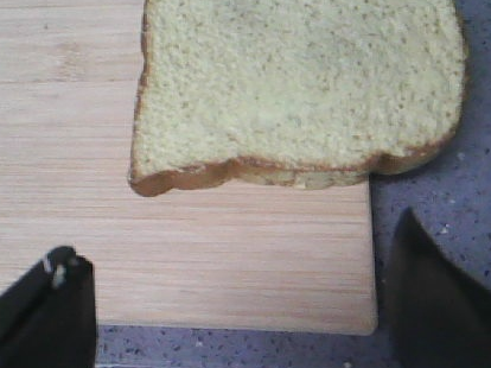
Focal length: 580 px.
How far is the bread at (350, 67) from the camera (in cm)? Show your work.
True size ~ 13.9 cm
Endpoints: (140, 77), (465, 63)
Size in the image = sqrt((465 - 140)**2 + (77 - 63)**2) = 325 px
Distance from the camera = focal length * true size / size in the image = 580 * 13.9 / 325 = 24.8 cm
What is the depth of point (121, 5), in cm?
30.4
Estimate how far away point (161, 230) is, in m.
0.248
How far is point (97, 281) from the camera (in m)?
0.242
